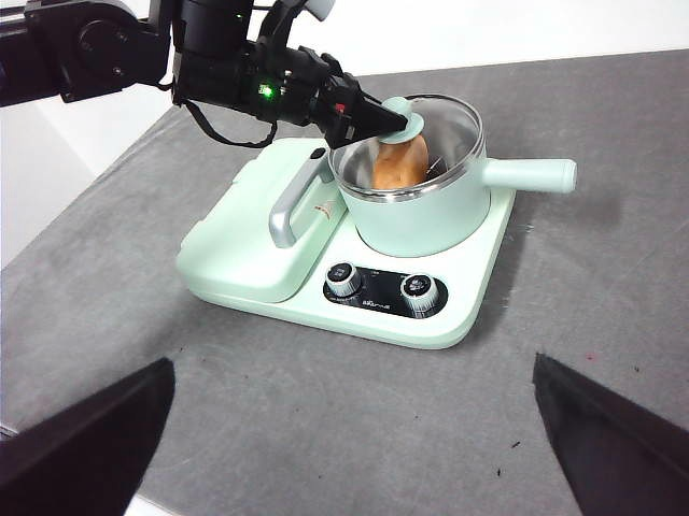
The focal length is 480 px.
If the camera were centred on the lid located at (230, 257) and should pan to centre the orange-brown potato, which pan direction would be an error, left or right?
Answer:
left
A gripper sweeps horizontally across the image from the left edge to the right edge. Which does it pass first, the orange-brown potato or the lid?
Answer:
the lid
Turn the image a quarter turn counterclockwise. Which of the lid or the orange-brown potato would then be further left?
Answer:
the orange-brown potato
